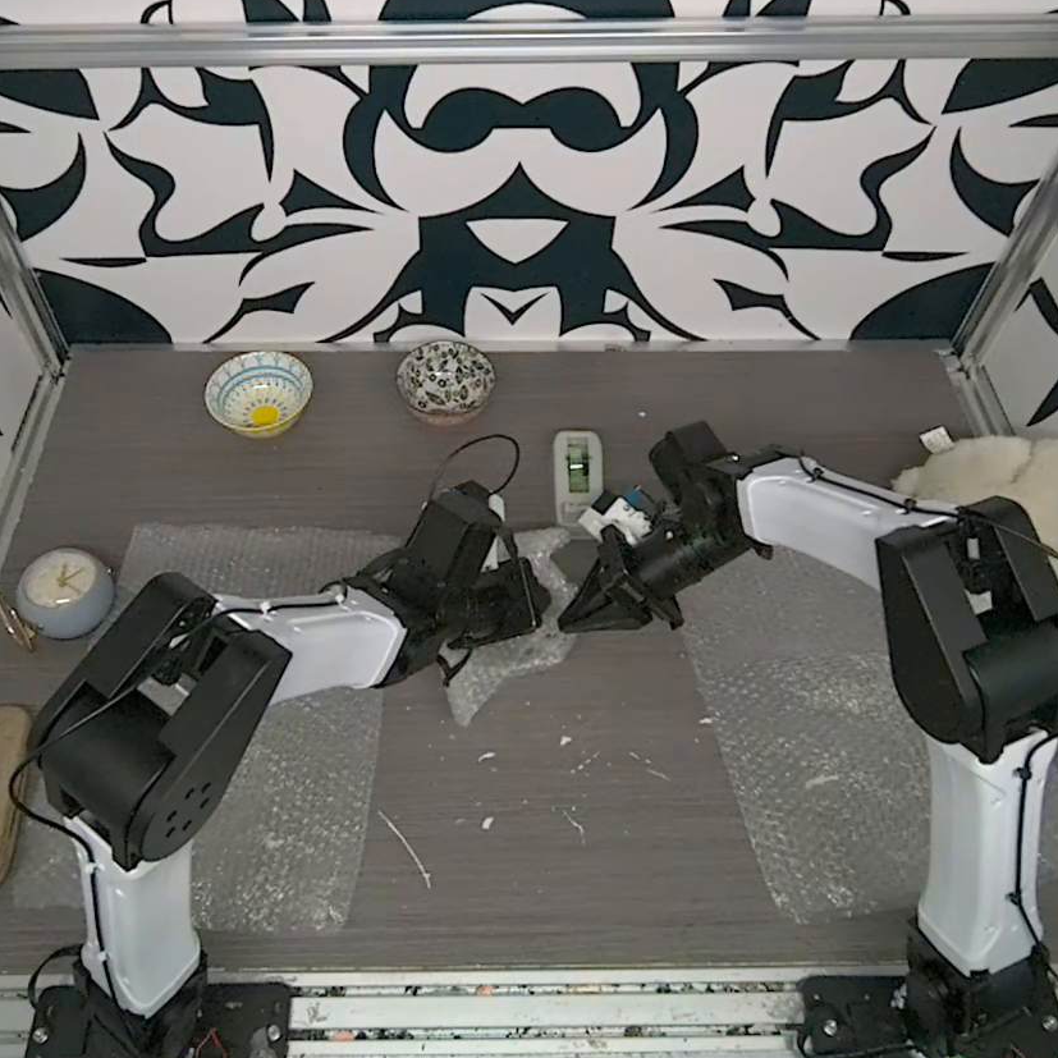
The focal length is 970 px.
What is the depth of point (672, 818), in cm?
86.5
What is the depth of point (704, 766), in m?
0.897
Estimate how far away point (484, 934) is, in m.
0.802
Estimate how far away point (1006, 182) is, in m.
1.093
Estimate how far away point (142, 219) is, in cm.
112.4
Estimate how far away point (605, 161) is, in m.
1.072
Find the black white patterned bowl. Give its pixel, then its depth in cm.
(444, 383), 116.4 cm
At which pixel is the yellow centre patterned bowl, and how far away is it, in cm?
(260, 395), 116.3 cm
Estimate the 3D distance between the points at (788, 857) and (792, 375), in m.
0.615
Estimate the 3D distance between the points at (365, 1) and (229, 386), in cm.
45.4
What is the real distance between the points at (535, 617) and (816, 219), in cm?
62.1
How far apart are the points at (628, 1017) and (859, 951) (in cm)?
20.1
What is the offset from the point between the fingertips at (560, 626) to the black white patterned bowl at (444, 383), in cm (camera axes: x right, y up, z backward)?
-11.8, 24.7, -24.2
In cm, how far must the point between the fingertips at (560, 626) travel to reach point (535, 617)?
8.8
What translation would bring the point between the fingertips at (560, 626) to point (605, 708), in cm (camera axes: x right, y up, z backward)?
4.4, -8.0, -0.9
